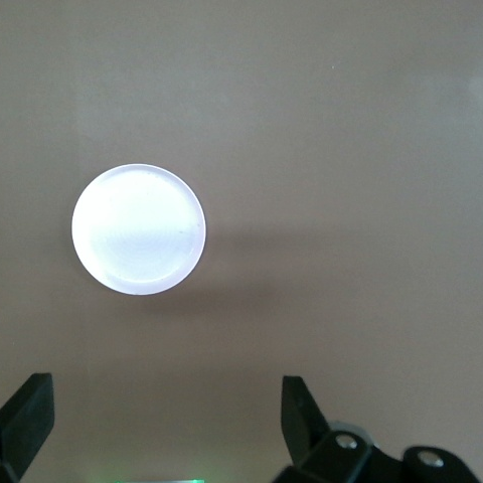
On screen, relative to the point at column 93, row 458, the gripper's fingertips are higher.
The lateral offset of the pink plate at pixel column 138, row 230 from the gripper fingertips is 0.070 m left.
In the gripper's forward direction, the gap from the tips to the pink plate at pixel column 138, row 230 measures 0.401 m.
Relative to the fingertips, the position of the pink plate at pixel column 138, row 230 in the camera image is higher.
